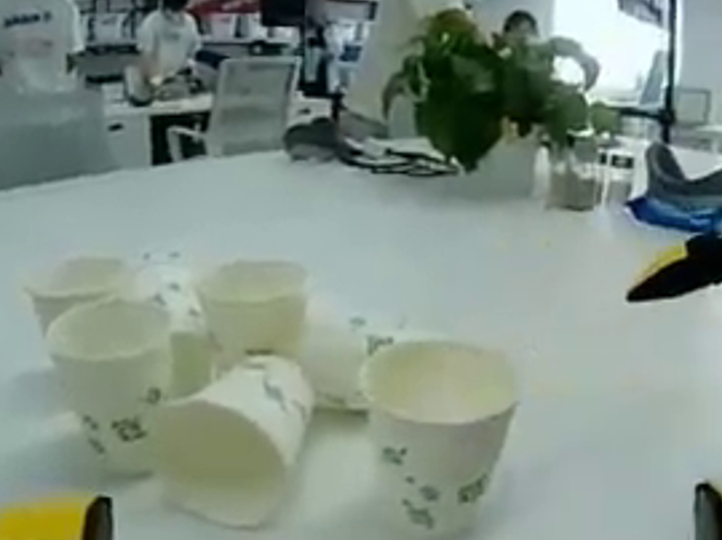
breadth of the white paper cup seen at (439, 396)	5.7 centimeters
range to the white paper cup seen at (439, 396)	27.0 centimeters
